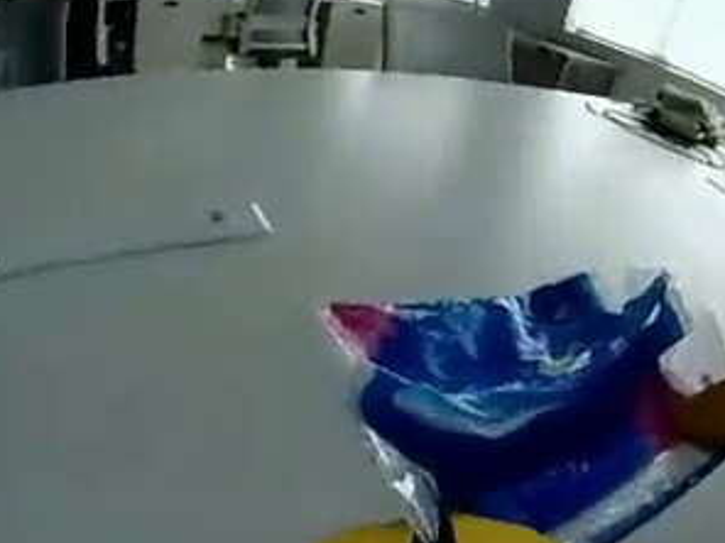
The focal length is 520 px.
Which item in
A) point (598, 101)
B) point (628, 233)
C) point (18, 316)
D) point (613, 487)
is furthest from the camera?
point (598, 101)

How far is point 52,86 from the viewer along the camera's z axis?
0.731 metres

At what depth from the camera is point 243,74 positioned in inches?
34.37

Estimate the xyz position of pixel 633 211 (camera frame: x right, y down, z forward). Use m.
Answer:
(0.350, -0.082, 0.609)

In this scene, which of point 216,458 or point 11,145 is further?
point 11,145

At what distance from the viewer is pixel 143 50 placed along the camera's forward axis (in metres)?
2.630

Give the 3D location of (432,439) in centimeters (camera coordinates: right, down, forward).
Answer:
(1.7, 4.2, 12.6)

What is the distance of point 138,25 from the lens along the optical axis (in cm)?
253.1

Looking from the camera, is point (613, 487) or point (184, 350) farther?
point (184, 350)

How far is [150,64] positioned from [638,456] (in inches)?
124.63

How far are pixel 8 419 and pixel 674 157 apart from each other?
1169 millimetres

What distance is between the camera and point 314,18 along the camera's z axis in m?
3.015

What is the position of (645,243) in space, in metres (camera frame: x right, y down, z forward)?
(0.322, -0.035, 0.531)

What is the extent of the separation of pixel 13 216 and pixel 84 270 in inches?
5.11

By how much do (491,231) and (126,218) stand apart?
1.093ft

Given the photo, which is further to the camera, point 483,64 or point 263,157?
point 483,64

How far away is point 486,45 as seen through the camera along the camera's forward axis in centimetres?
138.8

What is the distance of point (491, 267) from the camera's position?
425 millimetres

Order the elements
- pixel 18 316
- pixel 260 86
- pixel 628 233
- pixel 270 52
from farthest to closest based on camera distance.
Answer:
pixel 270 52 → pixel 260 86 → pixel 628 233 → pixel 18 316

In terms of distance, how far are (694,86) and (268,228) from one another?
2181mm

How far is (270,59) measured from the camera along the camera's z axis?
122.57 inches

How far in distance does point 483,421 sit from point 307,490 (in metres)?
0.126

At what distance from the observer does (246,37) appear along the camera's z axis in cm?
292.7
